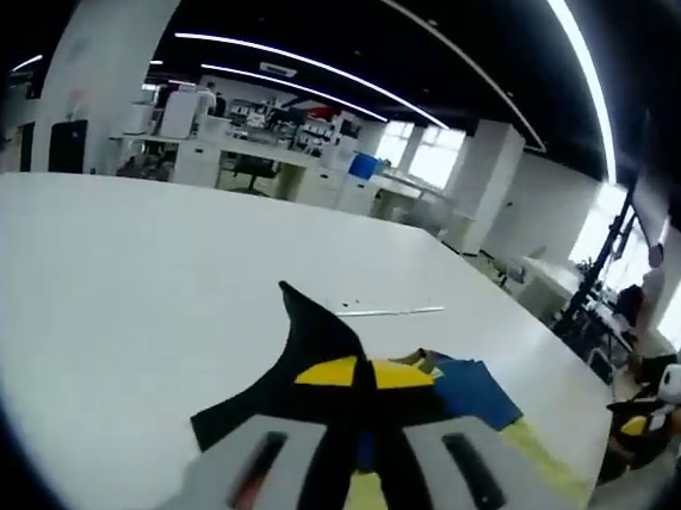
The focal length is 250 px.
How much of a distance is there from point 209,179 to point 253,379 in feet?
6.767

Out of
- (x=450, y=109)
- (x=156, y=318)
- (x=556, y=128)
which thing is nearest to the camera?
(x=156, y=318)

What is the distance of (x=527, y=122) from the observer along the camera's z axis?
2.866m

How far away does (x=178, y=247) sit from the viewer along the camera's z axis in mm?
428

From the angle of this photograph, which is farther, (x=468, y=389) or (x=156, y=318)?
(x=468, y=389)

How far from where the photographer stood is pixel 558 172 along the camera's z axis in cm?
329.7

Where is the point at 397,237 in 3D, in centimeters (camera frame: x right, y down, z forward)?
(22.3, -6.8, 96.6)

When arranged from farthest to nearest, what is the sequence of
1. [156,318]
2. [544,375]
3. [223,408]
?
[544,375] → [156,318] → [223,408]

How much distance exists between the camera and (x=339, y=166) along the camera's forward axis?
7.952 feet

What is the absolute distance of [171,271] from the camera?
36.1 cm

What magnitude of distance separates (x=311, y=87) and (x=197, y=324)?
6738 millimetres

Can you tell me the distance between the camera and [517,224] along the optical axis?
13.509ft

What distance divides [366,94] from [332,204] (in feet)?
16.133

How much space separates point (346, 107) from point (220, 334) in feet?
22.728

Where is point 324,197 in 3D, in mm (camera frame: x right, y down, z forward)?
(-153, -555, 2379)

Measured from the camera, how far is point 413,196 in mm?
2956

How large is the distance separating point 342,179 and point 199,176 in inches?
52.53

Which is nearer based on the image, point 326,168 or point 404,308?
point 404,308

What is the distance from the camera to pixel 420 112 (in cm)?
498.6

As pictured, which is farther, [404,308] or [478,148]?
[478,148]

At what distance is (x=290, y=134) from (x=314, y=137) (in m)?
0.793

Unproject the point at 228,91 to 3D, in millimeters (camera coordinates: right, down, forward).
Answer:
(-2876, -4023, 4815)

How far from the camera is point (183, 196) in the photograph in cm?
65.6
